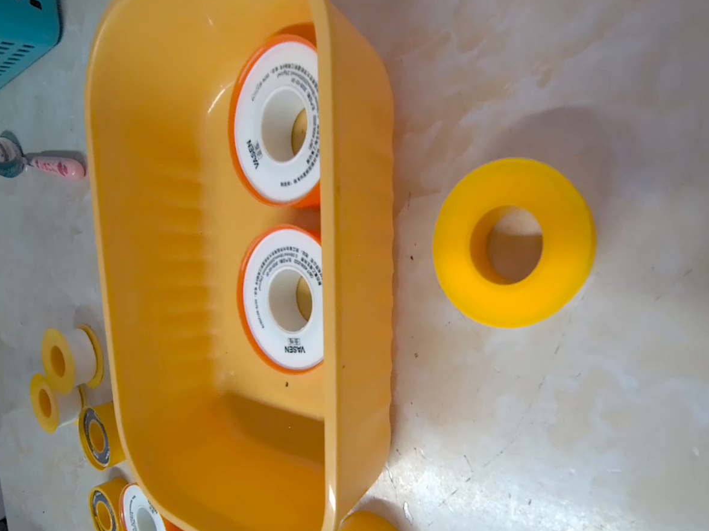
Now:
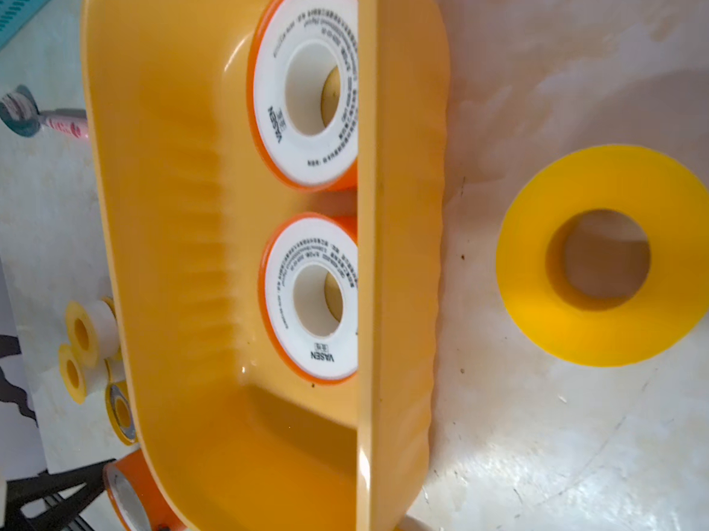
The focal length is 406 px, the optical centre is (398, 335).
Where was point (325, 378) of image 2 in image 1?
[297, 369]
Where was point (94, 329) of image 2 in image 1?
[72, 355]
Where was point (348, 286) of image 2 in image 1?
[316, 285]
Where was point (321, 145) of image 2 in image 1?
[291, 169]
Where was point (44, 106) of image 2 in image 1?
[29, 149]
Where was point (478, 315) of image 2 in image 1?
[426, 305]
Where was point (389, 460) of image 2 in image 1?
[353, 422]
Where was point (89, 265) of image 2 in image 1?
[67, 295]
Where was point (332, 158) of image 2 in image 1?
[301, 179]
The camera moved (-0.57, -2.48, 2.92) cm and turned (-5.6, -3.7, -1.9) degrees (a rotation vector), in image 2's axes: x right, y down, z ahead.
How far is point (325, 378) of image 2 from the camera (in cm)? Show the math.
Match in image 1: (297, 369)
Lens distortion: small
Without the rotation = (297, 369) rotated by (5.6, 3.7, 1.9) degrees = (324, 326)
Disparity in y = 326 − 378 = -52 px
Pixels from centre = 326 − 335 = -9 px
Depth = (focal length × move down − pixels from centre × move ahead) ÷ disparity = (406 × (-2.48) − (-9) × 2.92) ÷ (-52) = (-1006.88 − (-26.28)) ÷ (-52) = -980.6 ÷ (-52) = 18.9 cm
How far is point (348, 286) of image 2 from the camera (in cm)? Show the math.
Match in image 1: (316, 285)
Lens distortion: small
Without the rotation = (316, 285) rotated by (5.6, 3.7, 1.9) degrees = (344, 243)
Disparity in y = 243 − 286 = -43 px
Pixels from centre = 243 − 335 = -92 px
Depth = (focal length × move down − pixels from centre × move ahead) ÷ disparity = (406 × (-2.48) − (-92) × 2.92) ÷ (-43) = (-1006.88 − (-268.64)) ÷ (-43) = -738.24 ÷ (-43) = 17.2 cm
